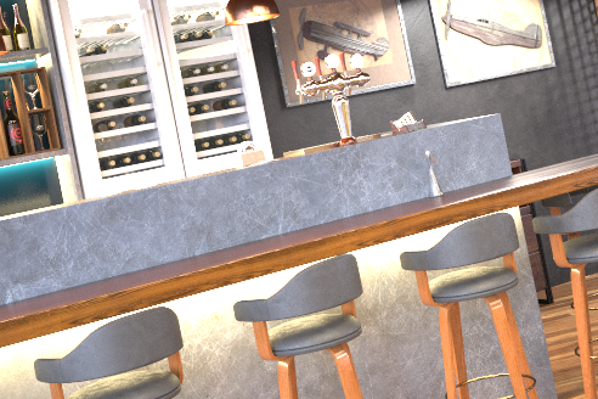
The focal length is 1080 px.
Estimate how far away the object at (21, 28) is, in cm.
613.1
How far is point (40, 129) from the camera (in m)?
6.04
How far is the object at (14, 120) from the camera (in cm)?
601.5
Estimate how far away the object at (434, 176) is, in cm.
485.4
